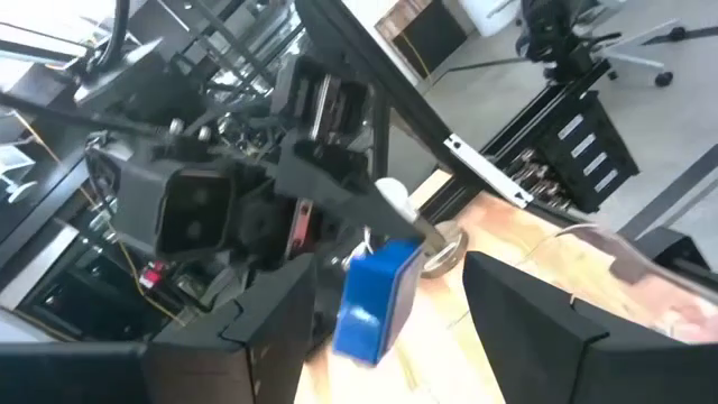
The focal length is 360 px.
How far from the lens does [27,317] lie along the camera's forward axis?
4322 millimetres

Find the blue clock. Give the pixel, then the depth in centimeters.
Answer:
(378,302), 12.3 centimeters

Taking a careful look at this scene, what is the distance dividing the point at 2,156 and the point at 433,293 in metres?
5.584

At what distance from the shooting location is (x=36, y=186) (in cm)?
422.8

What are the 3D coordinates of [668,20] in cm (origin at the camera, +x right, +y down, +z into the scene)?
(188.8, -114.2, 221.5)

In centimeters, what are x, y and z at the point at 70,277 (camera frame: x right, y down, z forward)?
(-361.3, 88.8, 444.9)

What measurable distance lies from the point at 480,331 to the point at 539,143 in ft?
1.945

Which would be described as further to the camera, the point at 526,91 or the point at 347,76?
the point at 526,91

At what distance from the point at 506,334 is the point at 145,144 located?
0.202m

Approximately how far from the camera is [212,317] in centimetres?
6.5

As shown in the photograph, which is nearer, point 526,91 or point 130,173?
point 130,173

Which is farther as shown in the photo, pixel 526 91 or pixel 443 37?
pixel 443 37

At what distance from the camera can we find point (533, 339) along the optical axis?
0.072 meters

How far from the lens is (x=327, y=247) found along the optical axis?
0.768 feet

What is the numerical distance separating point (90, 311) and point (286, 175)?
570.9cm

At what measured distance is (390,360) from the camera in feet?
1.572

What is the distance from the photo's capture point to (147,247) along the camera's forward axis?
172 mm

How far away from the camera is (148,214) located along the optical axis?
0.172 meters
